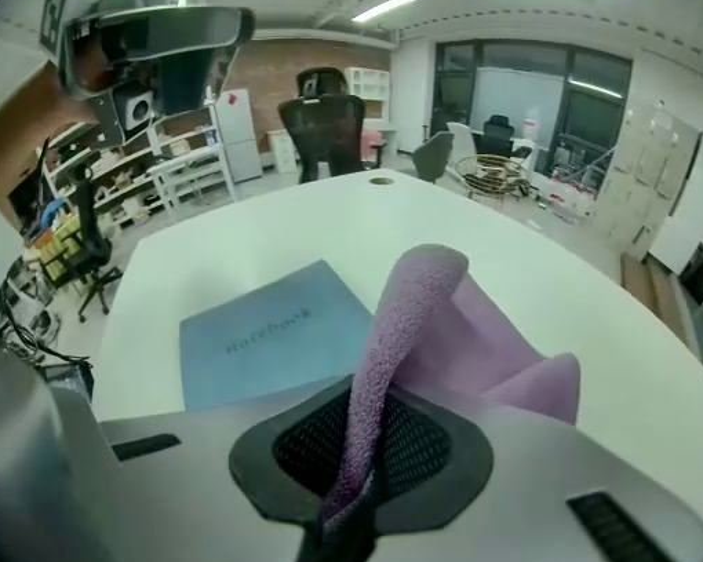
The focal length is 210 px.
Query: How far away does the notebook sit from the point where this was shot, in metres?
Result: Somewhere near 0.154m.
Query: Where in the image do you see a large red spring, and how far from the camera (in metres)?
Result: This photo doesn't show any large red spring.
